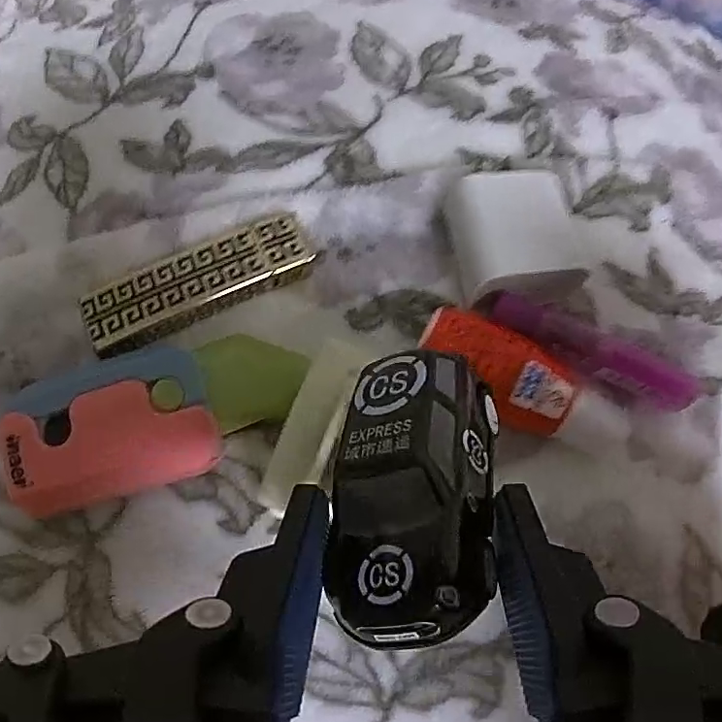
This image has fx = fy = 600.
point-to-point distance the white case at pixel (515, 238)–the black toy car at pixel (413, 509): 120mm.
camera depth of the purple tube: 196mm.
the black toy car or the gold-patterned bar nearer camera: The black toy car.
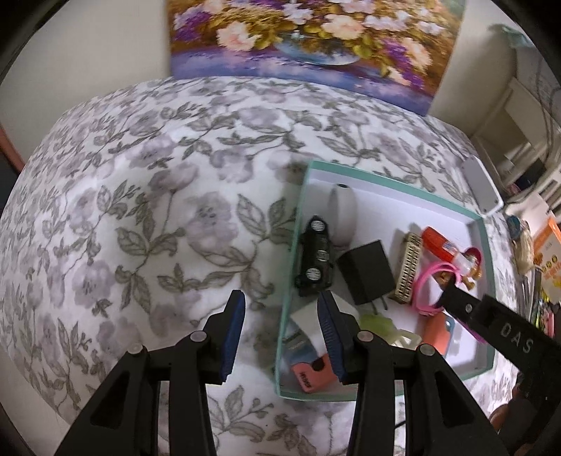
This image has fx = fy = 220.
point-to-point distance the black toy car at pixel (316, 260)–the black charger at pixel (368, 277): 51mm.
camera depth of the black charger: 176mm.
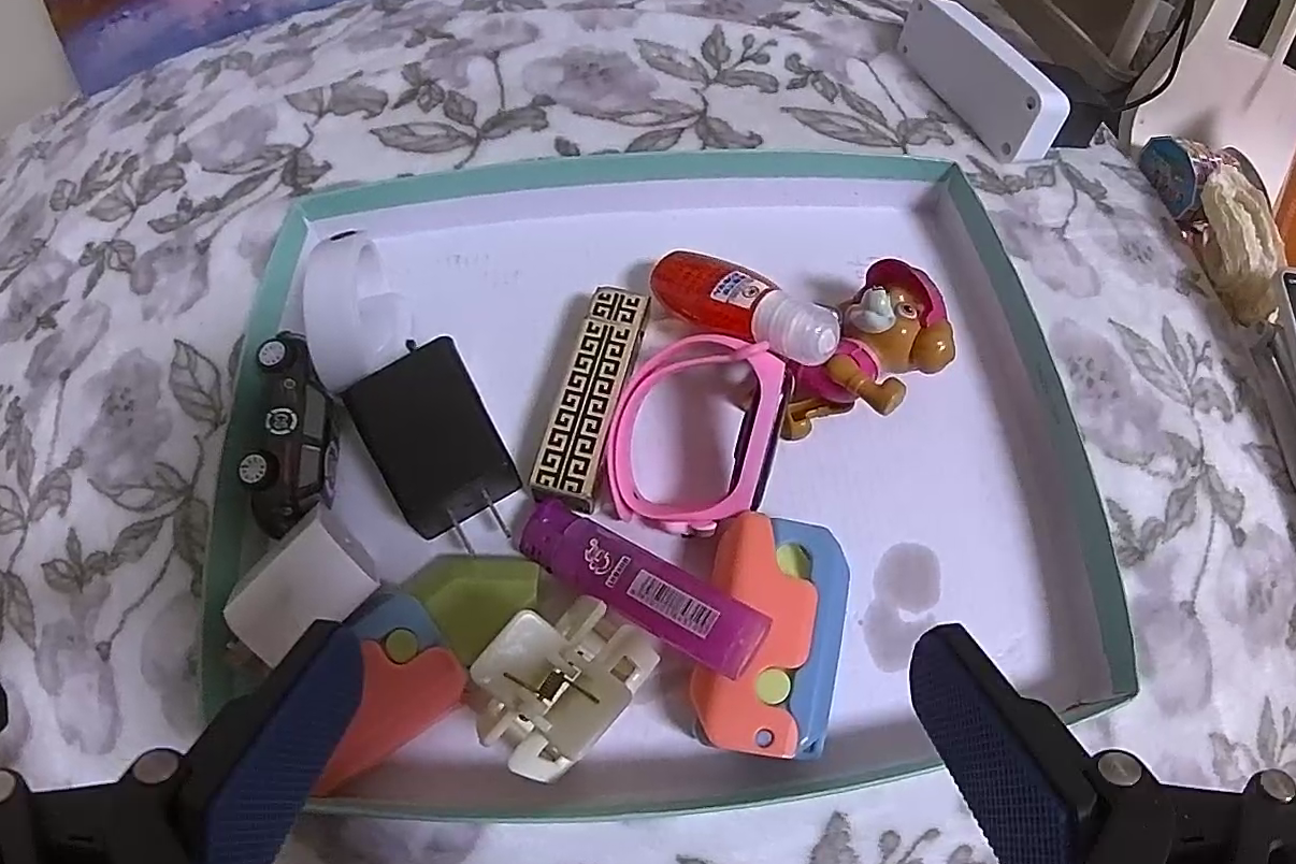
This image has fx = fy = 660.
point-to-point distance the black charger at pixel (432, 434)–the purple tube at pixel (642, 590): 79mm.
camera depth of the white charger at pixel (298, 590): 164mm.
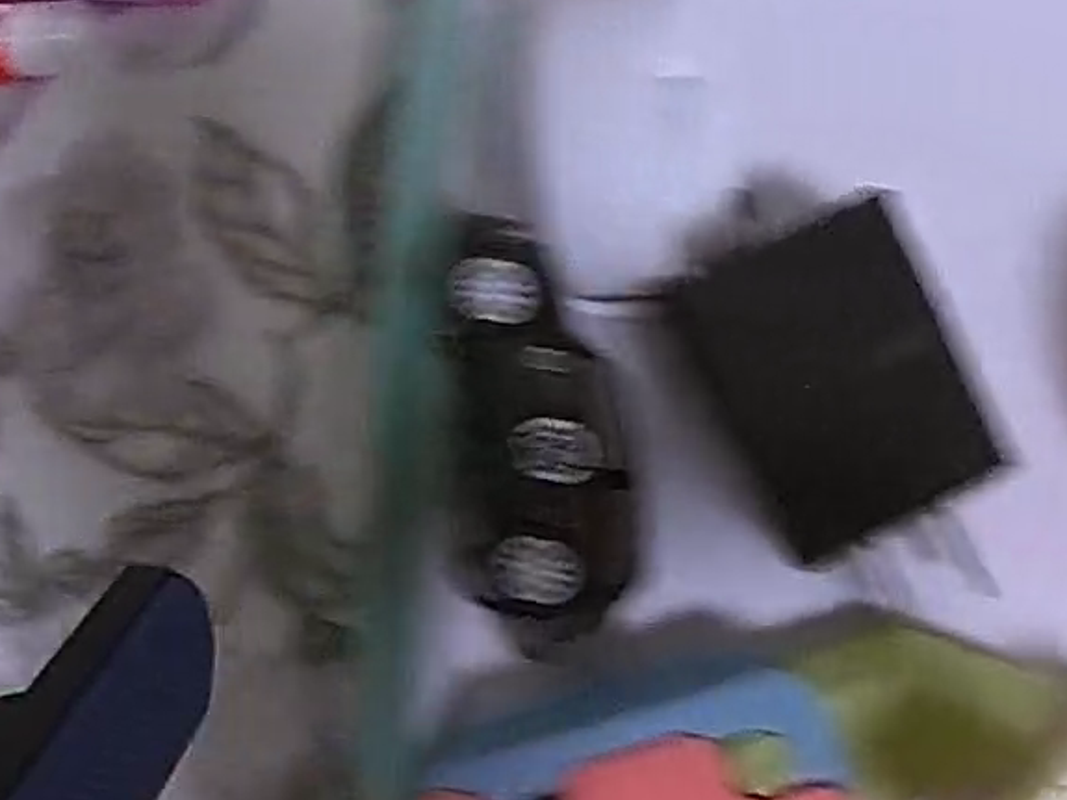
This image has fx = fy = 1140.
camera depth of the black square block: 175mm.
